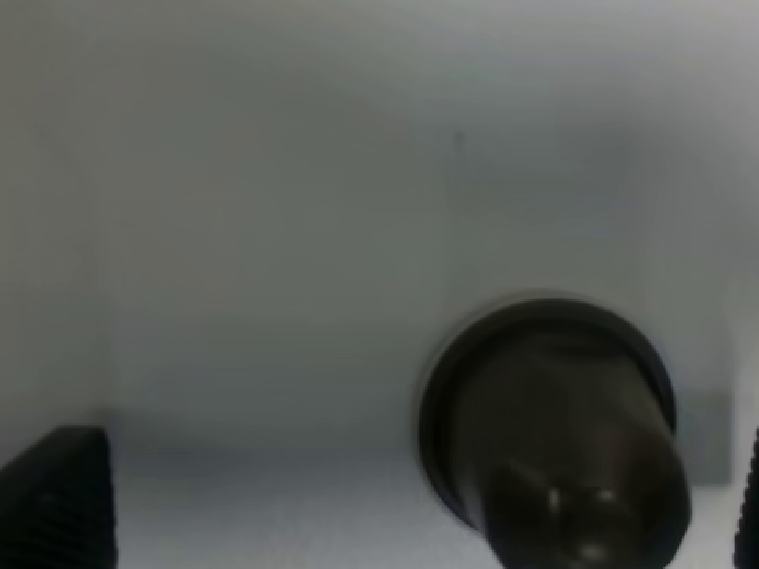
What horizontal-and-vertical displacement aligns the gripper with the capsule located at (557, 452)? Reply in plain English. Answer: Slide 11 mm right and 18 mm up.
